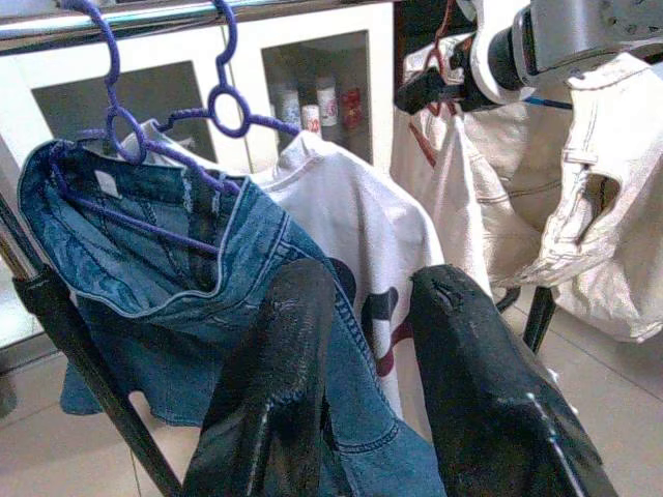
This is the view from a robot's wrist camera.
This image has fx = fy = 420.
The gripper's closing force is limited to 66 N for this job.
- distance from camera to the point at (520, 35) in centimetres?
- 29.9 cm
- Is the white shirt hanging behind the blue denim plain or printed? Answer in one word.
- Printed
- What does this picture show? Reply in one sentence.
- A robot gripper is facing clothes hung on a rail, with a glass-fronted white cabinet behind them and another robot arm at the upper right.
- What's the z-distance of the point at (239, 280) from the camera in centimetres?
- 26.3 cm
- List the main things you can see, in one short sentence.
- There are blue denim jeans, a white printed shirt, a pale garment, hangers, a metal rail, a white cabinet and black gripper fingers.
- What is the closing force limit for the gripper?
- 66 N
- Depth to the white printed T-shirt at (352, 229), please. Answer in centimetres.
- 33.6 cm
